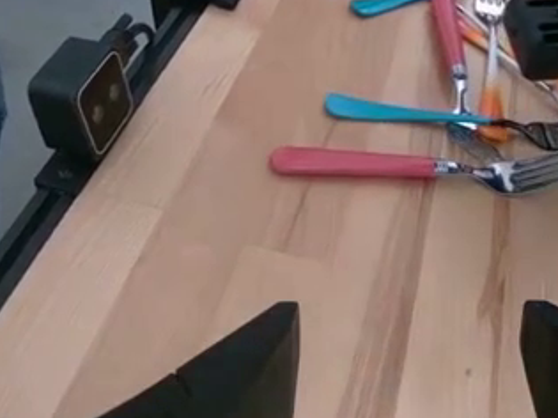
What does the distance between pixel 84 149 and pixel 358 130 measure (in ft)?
0.522

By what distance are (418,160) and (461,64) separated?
0.342 ft

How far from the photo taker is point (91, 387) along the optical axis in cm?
25.6

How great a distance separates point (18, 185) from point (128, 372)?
1.227 meters

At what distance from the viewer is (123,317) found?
0.276 meters

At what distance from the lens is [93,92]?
301mm

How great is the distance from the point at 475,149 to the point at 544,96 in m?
0.089

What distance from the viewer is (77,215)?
30.9 cm

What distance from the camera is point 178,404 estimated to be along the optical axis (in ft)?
0.220

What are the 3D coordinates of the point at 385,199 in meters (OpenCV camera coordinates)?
(0.063, -0.006, 0.330)

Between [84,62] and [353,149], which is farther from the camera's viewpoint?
[353,149]

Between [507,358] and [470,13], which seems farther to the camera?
[470,13]

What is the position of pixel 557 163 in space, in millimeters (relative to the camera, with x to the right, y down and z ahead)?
(182, -30, 354)

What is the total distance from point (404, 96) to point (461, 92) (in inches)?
1.58

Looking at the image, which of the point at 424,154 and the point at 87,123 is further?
the point at 424,154

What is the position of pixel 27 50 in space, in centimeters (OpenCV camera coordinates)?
(-67.5, -43.1, 167.3)

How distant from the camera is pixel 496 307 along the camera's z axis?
0.954 ft

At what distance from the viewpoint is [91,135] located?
307 mm

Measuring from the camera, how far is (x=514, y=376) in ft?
0.878

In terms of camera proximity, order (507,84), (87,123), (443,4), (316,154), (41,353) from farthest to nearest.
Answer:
(443,4) > (507,84) > (316,154) > (87,123) > (41,353)

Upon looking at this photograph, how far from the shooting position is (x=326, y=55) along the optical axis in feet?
1.320

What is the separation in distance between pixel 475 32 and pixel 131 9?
5.175 feet

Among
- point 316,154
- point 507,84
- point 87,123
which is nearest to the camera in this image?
point 87,123
